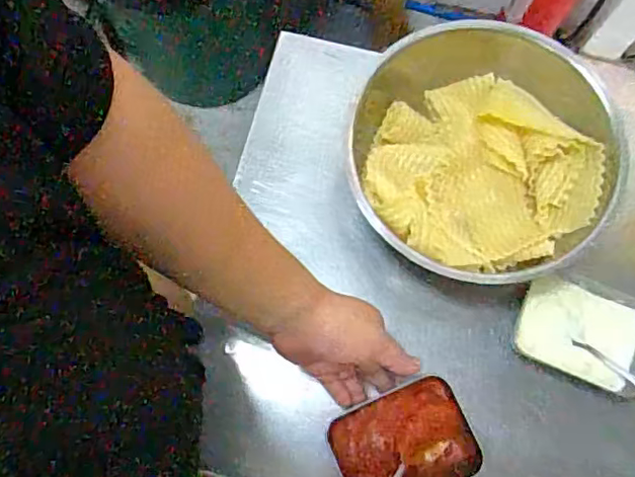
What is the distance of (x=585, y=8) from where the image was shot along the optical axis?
3.935 feet

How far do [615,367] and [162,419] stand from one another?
440 millimetres

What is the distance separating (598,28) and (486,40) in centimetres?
33.1

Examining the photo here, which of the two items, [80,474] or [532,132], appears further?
[532,132]

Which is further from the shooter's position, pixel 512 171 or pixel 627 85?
pixel 627 85

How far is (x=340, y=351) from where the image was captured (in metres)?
0.487

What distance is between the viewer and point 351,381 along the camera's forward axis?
56.1cm

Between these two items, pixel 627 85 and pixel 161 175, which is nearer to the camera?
pixel 161 175

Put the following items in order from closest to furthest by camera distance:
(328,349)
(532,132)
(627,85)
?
(328,349), (532,132), (627,85)

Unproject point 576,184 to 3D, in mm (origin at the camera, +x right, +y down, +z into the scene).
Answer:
(265, -55, 621)

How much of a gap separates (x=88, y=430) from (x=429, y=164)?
0.427 meters

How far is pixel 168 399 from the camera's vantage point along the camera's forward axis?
0.405 m

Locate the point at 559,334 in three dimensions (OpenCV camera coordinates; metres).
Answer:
(0.244, 0.097, 0.607)

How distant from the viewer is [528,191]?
63.6 centimetres

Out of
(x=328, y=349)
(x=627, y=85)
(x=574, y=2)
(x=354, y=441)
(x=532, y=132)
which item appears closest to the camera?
(x=328, y=349)

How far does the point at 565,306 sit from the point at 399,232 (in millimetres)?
195

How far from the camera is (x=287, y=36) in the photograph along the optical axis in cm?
70.4

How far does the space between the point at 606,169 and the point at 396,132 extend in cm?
21.1

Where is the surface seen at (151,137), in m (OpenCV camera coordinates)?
(-0.105, -0.064, 0.374)

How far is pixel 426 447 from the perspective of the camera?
552 mm

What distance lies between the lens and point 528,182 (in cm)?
63.3

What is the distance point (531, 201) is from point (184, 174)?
1.295ft

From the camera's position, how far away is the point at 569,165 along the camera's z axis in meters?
0.620
